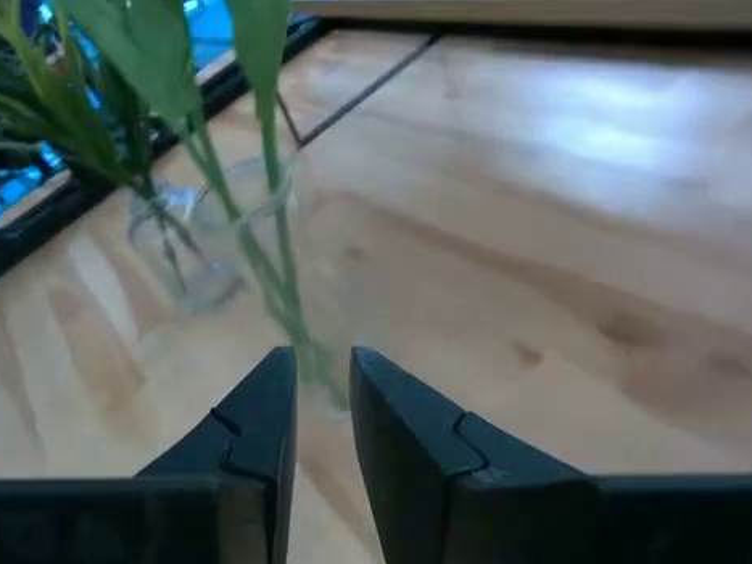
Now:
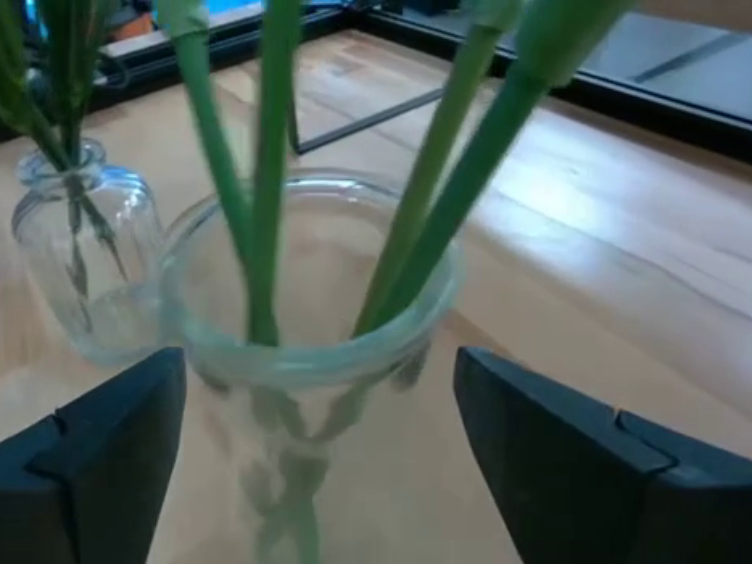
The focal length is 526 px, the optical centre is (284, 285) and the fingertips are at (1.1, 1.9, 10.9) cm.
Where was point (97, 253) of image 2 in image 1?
[180, 244]
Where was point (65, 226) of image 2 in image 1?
[156, 231]
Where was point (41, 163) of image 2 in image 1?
[135, 199]
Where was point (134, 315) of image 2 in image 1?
[214, 278]
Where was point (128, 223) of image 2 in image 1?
[192, 219]
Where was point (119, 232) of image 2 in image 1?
[189, 227]
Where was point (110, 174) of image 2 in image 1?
[174, 195]
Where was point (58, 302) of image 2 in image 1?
[165, 279]
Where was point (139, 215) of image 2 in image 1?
[196, 212]
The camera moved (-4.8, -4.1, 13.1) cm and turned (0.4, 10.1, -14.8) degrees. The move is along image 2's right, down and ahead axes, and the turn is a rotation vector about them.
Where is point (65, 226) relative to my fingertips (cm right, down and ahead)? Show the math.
In image 1: (156, 231)
Lens distortion: small
Without the rotation = (156, 231) rotated by (-0.4, -10.1, 14.8) degrees = (73, 187)
Disparity in y = 187 - 226 = -39 px
Pixels from centre = 187 - 285 = -98 px
Depth = (focal length * move down - pixels from centre * move ahead) / disparity = (526 * (-4.1) - (-98) * 13.1) / (-39) = (-2156.6 - (-1283.8)) / (-39) = -872.8 / (-39) = 22.4 cm
Right of the camera = (x - centre x) * depth / focal length = (65 - 284) * 22.4 / 526 = -9.3 cm
Down from the camera = (y - centre y) * depth / focal length = (226 - 285) * 22.4 / 526 = -2.5 cm
Offset = (right, down, depth) - fingertips = (-9.3, -2.5, 22.4) - (1.1, 1.9, 10.9) = (-10.4, -4.4, 11.5) cm
Between the fingers? no
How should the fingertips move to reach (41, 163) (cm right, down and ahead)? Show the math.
In image 1: (135, 199)
Lens distortion: small, but there's too little parallax to triangulate reliably
Estimated depth: about 21.3 cm
Right of the camera = (x - centre x) * depth / focal length = (41 - 284) * 21.3 / 526 = -9.8 cm
Down from the camera = (y - centre y) * depth / focal length = (163 - 285) * 21.3 / 526 = -4.9 cm
Offset = (right, down, depth) - fingertips = (-9.8, -4.9, 21.3) - (1.1, 1.9, 10.9) = (-10.9, -6.8, 10.4) cm
Between the fingers? no
